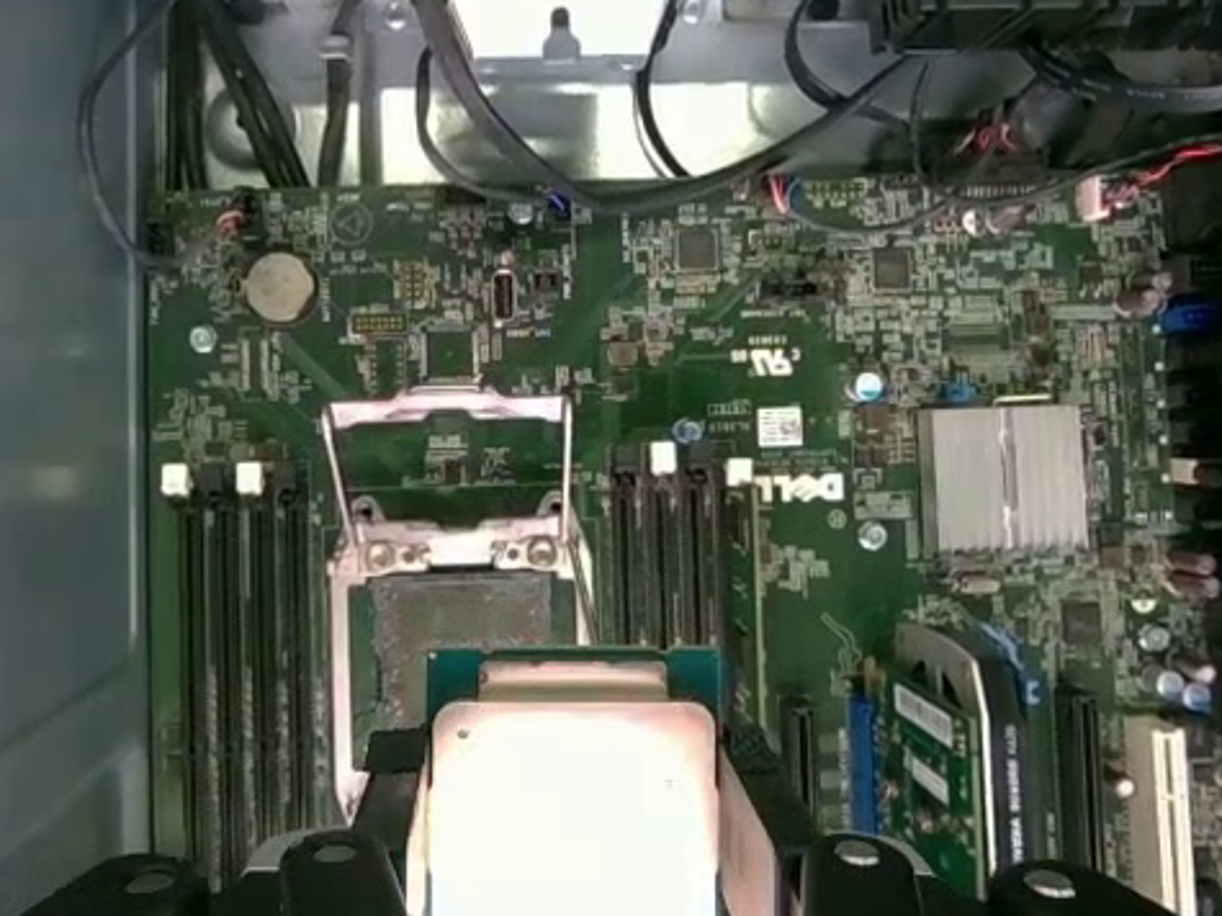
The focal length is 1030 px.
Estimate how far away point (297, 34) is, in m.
0.322
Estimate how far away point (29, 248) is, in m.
0.230
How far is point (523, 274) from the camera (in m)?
0.301
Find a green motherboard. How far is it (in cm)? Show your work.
Pixel: (791, 392)
Edges: (150, 529), (1167, 547)
Apparent size = √((1167 - 150)² + (547 - 529)²) = 1017 px
True size ≈ 29.8 cm
Distance = focal length · true size / apparent size = 1030 · 29.8 / 1017 = 30.2 cm
